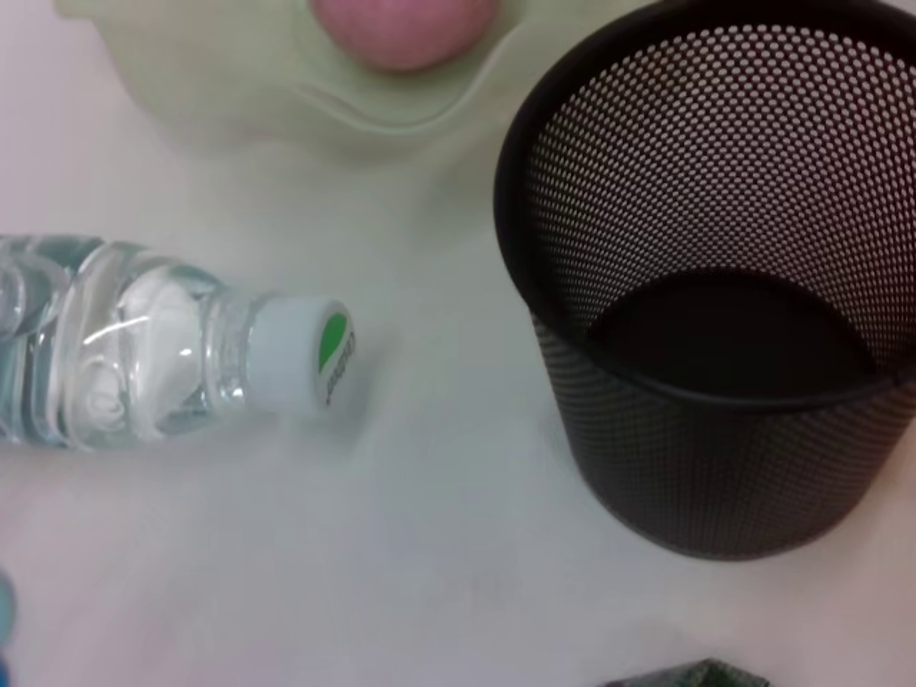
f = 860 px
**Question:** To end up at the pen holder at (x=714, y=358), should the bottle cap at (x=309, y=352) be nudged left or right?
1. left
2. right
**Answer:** 2

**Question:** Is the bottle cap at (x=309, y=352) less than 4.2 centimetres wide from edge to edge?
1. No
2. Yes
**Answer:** 2

